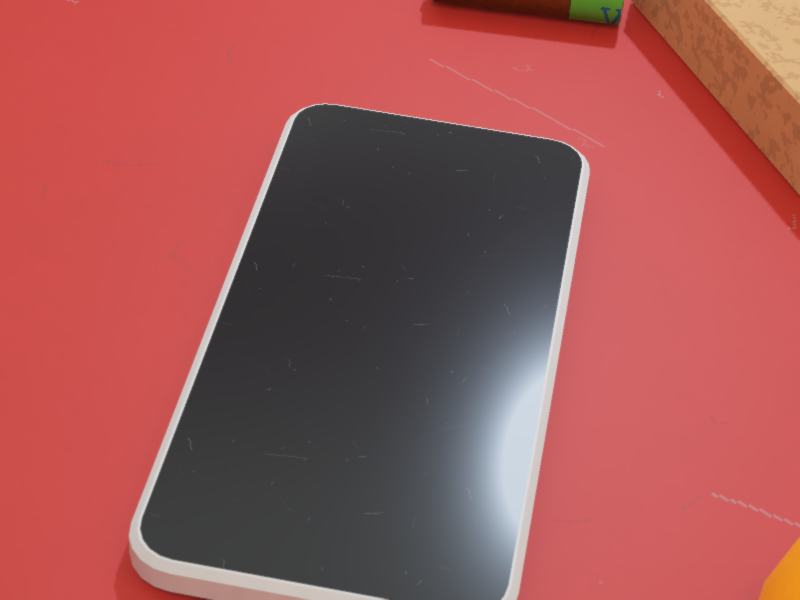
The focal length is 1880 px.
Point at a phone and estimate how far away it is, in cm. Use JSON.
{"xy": [373, 370], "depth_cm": 38.0}
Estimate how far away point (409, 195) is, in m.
0.42
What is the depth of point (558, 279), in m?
0.41
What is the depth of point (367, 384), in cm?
37.6
